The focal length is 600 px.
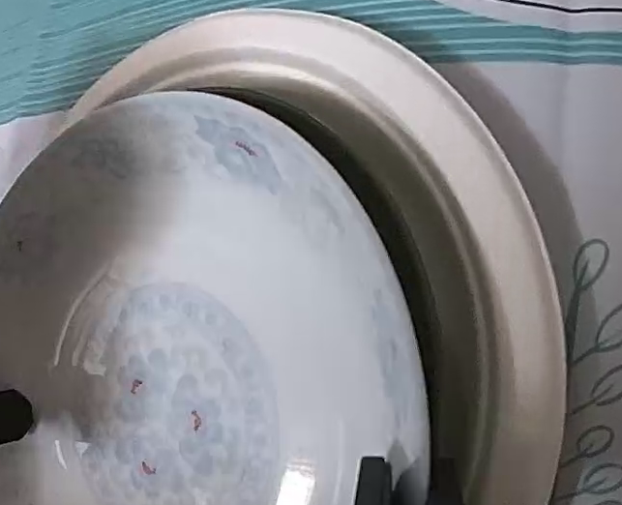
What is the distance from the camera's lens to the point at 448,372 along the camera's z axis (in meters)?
0.136

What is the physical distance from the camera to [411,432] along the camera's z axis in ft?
0.374

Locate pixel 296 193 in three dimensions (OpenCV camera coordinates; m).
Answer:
(-0.004, -0.014, 0.146)

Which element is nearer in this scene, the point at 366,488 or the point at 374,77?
the point at 366,488

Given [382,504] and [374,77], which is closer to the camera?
[382,504]

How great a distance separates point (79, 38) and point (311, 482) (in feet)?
0.729

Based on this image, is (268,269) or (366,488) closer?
(366,488)

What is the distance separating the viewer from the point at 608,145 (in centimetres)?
13.7

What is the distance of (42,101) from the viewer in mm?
259

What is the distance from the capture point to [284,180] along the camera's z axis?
0.485 ft

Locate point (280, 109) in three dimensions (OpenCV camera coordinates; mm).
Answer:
(-10, -42, 170)

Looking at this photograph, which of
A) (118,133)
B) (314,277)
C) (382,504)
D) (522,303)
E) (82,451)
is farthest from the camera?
(82,451)

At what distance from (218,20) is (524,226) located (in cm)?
11.9

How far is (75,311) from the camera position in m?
0.196

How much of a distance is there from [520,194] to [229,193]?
0.254 feet

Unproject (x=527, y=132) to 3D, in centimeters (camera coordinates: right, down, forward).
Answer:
(5.7, -3.3, 14.8)

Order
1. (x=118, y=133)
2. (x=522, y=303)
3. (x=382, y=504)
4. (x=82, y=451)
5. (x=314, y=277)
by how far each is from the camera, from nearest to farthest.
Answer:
(x=382, y=504)
(x=522, y=303)
(x=314, y=277)
(x=118, y=133)
(x=82, y=451)

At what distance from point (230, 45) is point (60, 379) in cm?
12.7

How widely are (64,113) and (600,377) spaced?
237 mm

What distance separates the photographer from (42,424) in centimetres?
19.6

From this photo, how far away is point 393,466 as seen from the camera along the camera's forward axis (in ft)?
0.387

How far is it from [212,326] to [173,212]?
0.036 meters

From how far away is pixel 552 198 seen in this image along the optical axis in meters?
0.142
